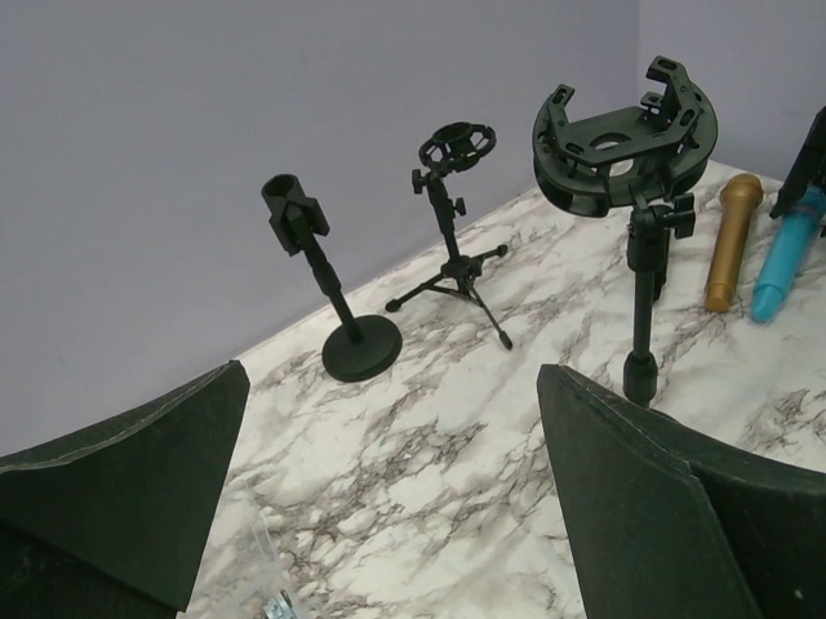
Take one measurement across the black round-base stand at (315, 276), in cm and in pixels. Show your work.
Real size ≈ 25.7 cm
Opposite edges: (262, 191), (377, 374)
Size in pixels = √((377 − 262)² + (374 − 191)²) = 216 px
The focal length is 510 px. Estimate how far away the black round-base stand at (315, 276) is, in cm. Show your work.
Distance from the camera = focal length × real size / size in pixels = 510 × 25.7 / 216 = 60.7 cm
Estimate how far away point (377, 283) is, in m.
0.78
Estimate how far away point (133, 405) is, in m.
0.71
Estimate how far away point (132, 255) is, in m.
0.61
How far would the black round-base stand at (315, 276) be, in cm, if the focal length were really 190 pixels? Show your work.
Distance from the camera = focal length × real size / size in pixels = 190 × 25.7 / 216 = 22.6 cm
